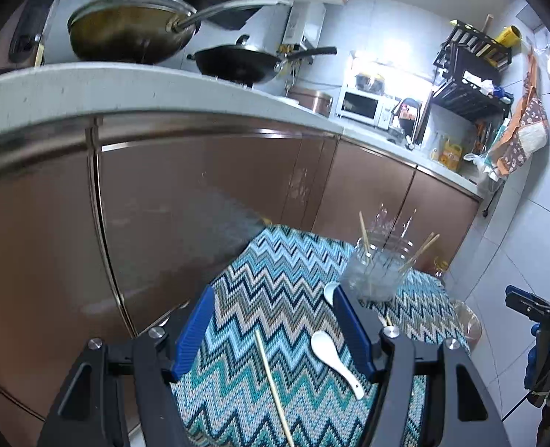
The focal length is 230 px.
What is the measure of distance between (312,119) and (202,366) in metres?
0.66

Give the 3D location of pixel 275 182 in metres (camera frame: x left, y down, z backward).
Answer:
(-0.002, -0.108, -0.588)

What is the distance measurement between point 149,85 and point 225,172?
8.21 inches

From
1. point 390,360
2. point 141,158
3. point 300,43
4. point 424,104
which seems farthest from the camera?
point 424,104

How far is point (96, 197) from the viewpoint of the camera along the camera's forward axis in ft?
0.56

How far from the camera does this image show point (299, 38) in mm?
1107

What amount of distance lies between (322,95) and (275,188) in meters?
1.13

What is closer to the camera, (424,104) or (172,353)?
(172,353)

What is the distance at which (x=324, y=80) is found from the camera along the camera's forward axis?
150.8cm

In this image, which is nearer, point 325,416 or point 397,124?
point 325,416

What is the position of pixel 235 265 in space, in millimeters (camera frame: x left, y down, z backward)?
(85, 89, -469)

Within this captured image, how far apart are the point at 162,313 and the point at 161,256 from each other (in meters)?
0.13

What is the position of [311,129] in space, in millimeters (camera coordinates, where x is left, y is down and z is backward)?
(-117, -303, -674)

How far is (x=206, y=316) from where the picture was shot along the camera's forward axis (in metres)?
0.10

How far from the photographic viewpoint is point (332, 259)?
0.58 meters

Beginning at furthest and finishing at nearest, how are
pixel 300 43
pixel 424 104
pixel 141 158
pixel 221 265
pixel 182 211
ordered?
pixel 424 104 → pixel 300 43 → pixel 221 265 → pixel 182 211 → pixel 141 158

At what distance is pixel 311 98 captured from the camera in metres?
1.36

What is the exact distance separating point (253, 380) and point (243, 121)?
1.301ft

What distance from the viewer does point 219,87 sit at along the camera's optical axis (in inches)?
10.10

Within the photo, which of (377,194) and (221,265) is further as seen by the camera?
(377,194)

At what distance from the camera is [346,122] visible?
5.143ft

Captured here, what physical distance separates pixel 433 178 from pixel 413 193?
145mm

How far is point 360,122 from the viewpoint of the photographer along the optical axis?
4.946 ft
